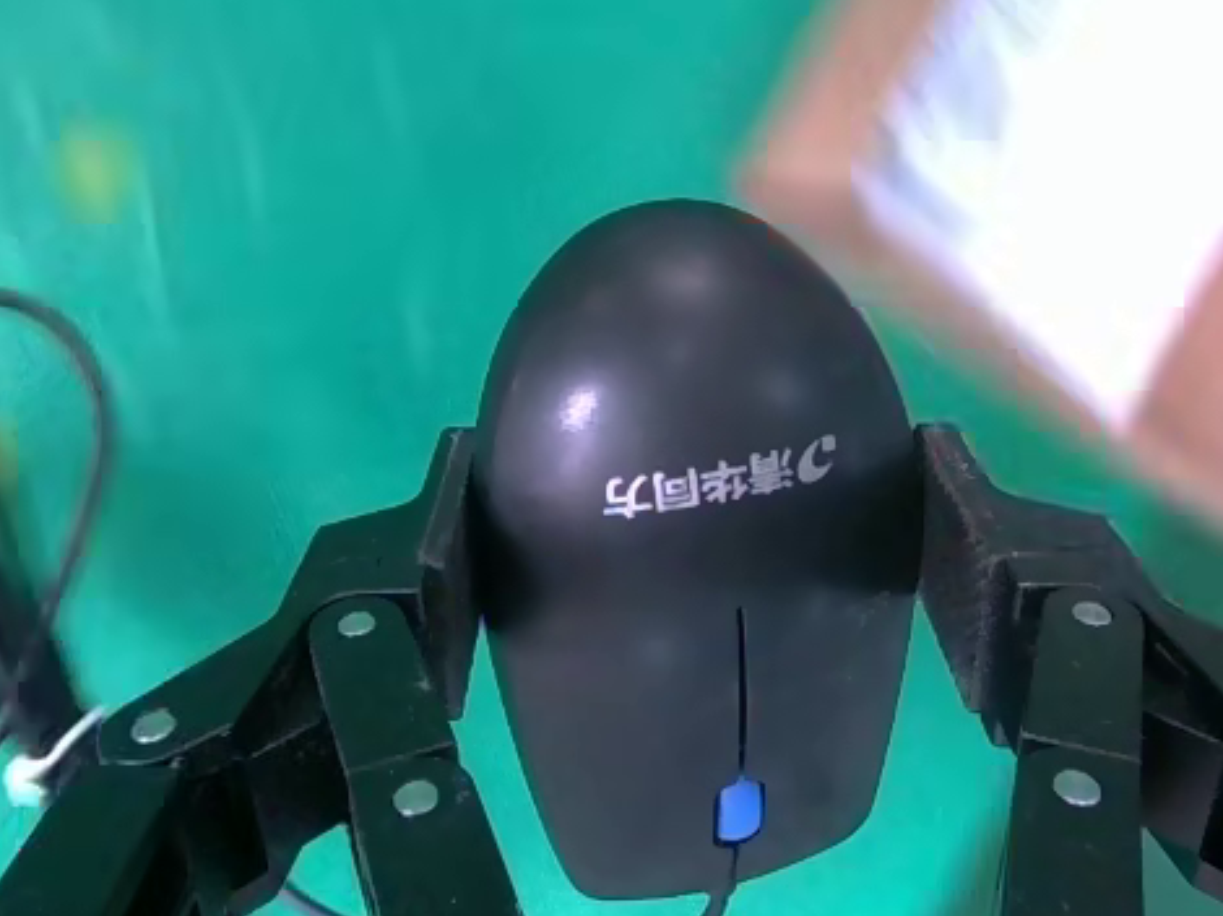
The distance between the lens and the black mouse is 14 cm.
The real-world width of the black mouse is close to 6 cm.
The length of the black mouse is about 9 cm.
